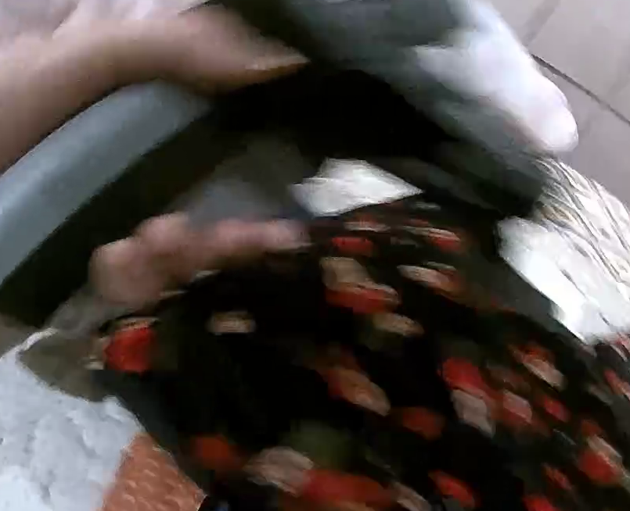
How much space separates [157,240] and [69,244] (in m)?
0.03

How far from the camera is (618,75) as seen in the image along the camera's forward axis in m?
1.65

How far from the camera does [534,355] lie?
21.9cm

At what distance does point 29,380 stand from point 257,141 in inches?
4.51

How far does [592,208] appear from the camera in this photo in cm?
88.7

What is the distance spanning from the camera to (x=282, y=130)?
15.7cm

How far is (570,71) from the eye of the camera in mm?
1784

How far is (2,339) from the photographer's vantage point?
15.7 cm

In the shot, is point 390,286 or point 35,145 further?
point 390,286

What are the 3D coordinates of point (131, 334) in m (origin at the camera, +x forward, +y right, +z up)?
(0.143, -0.058, -0.023)

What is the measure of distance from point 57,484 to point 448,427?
129mm

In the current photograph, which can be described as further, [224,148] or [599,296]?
[599,296]

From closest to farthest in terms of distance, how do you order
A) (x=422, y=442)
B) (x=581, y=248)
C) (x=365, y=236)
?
(x=422, y=442), (x=365, y=236), (x=581, y=248)

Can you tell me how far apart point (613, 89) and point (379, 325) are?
2.09 meters

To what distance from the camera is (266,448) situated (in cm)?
12.6

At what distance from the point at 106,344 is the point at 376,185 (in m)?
0.30

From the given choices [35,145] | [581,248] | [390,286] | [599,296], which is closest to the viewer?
[35,145]

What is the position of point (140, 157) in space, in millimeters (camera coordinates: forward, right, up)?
(122, -46, 28)

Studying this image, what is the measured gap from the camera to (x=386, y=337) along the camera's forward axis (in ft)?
0.54

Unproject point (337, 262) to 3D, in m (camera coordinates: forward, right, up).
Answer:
(0.187, 0.009, -0.003)

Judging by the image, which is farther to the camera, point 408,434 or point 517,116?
point 517,116

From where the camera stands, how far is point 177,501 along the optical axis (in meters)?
0.14

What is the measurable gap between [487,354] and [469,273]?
0.04 meters
